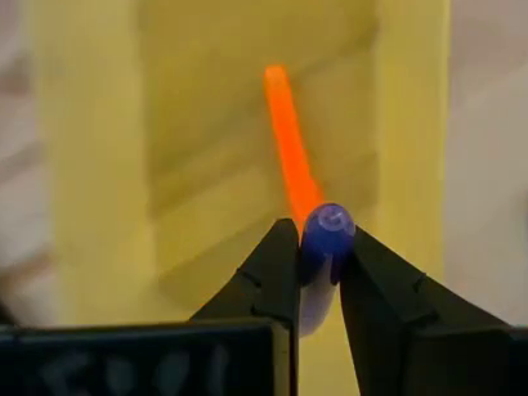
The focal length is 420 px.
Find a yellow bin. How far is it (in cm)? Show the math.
Pixel: (90, 126)
Edge pixels: (44, 128), (444, 128)
Size in the image = 444 - 44 = 400 px
Physical size ≈ 18.7 cm
Distance from the camera = focal length × physical size / size in the image = 420 × 18.7 / 400 = 19.6 cm
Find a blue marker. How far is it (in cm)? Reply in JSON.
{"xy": [329, 229], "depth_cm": 8.9}
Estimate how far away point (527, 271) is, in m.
0.20
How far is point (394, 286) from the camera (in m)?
0.07
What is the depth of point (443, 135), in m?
0.19
